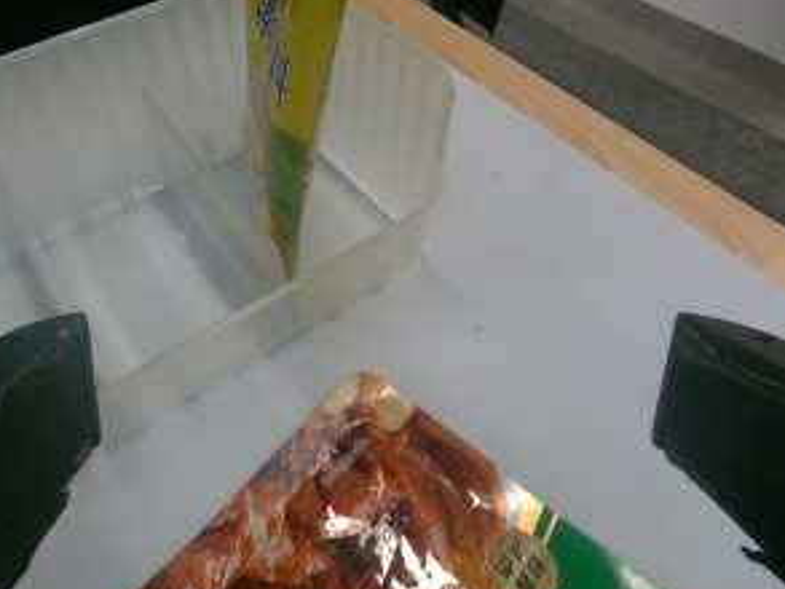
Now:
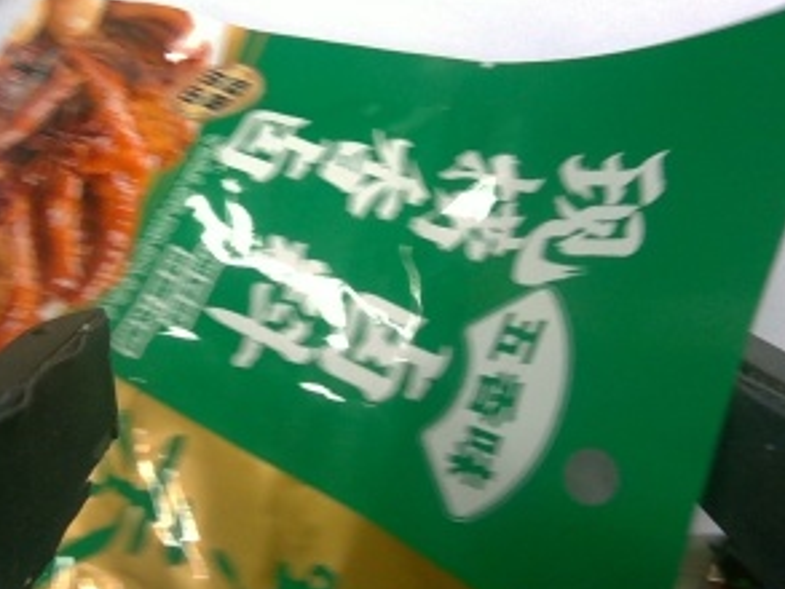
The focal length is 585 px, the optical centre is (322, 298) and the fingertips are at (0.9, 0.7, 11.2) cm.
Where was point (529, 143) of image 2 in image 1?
out of view
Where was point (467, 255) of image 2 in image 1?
out of view
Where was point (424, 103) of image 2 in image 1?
out of view
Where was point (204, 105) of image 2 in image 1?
[514, 582]
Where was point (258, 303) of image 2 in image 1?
out of view
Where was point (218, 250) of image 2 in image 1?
out of view
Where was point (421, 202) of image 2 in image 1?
out of view
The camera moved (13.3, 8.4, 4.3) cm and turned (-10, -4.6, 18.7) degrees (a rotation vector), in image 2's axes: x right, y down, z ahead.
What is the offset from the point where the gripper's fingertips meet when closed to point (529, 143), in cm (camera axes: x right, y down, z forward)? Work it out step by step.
Match in image 1: out of view, so can't triangulate
Estimated depth ~ 12.5 cm
Right of the camera = (x - centre x) * depth / focal length = (529 - 322) * 12.5 / 585 = 4.4 cm
Down from the camera = (y - centre y) * depth / focal length = (143 - 298) * 12.5 / 585 = -3.3 cm
Offset = (right, down, depth) - fingertips = (4.4, -3.3, 12.5) - (0.9, 0.7, 11.2) = (3.5, -4.0, 1.3) cm
Would the fingertips close on that exact spot? no
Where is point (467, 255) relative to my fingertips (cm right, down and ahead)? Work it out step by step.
Match in image 1: out of view, so can't triangulate
Estimated depth ~ 11.8 cm
Right of the camera = (x - centre x) * depth / focal length = (467 - 322) * 11.8 / 585 = 2.9 cm
Down from the camera = (y - centre y) * depth / focal length = (255 - 298) * 11.8 / 585 = -0.9 cm
Offset = (right, down, depth) - fingertips = (2.9, -0.9, 11.8) - (0.9, 0.7, 11.2) = (2.0, -1.6, 0.6) cm
Would the fingertips close on that exact spot? maybe
